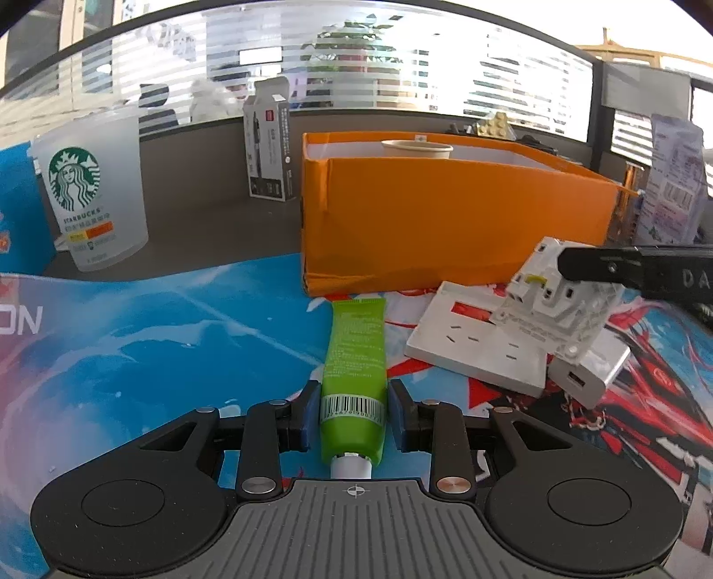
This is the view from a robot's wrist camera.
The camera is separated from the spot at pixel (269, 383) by 17.7 cm.
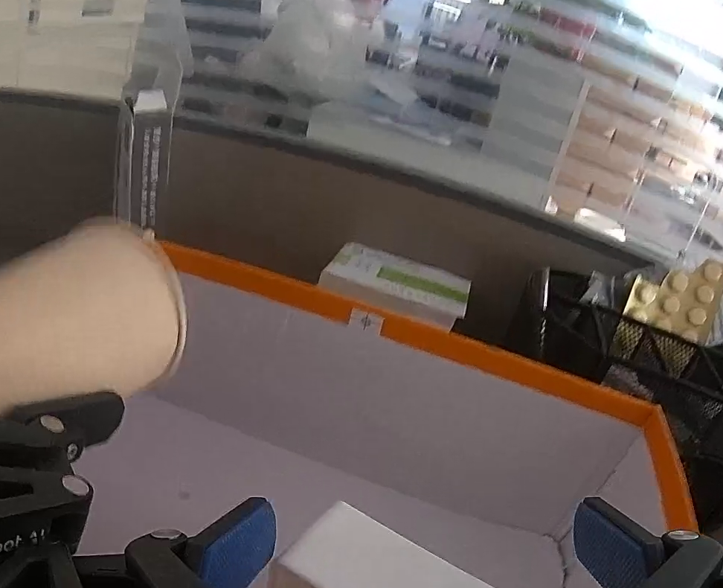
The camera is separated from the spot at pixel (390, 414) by 26.0 cm.
